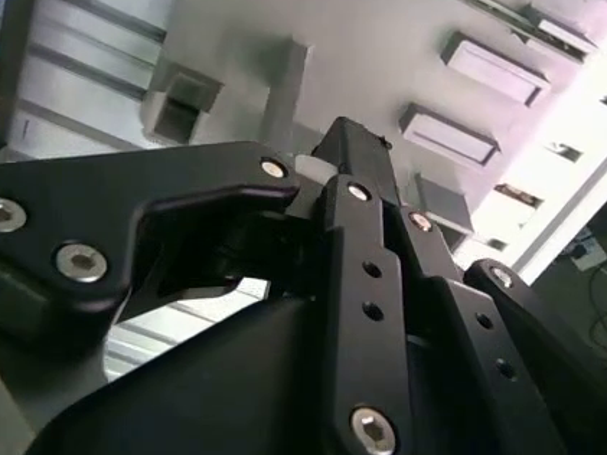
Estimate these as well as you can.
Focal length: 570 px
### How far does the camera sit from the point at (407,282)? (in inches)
Around 4.5 inches.

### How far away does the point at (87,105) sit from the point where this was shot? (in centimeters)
Roughly 34.5 centimeters.

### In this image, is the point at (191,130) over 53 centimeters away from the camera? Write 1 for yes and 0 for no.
0

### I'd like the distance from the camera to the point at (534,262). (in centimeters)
The point at (534,262) sits about 39.9 centimeters away.

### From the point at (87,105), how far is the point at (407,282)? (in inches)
Approximately 11.4 inches.

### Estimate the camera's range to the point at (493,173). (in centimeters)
35.0 centimeters, roughly.

